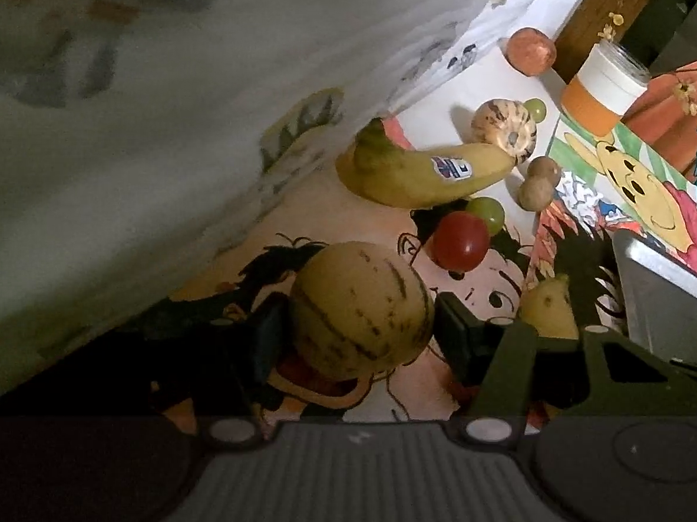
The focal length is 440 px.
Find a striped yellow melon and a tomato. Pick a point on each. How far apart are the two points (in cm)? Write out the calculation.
Striped yellow melon: pixel (361, 309), depth ≈ 12.3 cm
Tomato: pixel (459, 240), depth ≈ 22.2 cm
Gap across the image ≈ 5.2 cm
Depth gap = 22.2 − 12.3 = 9.9 cm
Straight-line distance = √(gap across the image² + depth gap²) = √(5.2² + 9.9²) = 11.2 cm
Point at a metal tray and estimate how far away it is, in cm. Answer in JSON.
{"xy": [679, 317], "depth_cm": 30.1}
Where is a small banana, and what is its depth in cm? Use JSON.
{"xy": [384, 173], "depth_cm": 21.2}
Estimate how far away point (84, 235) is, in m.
0.063
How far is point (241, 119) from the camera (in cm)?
8.6
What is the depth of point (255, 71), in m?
0.080
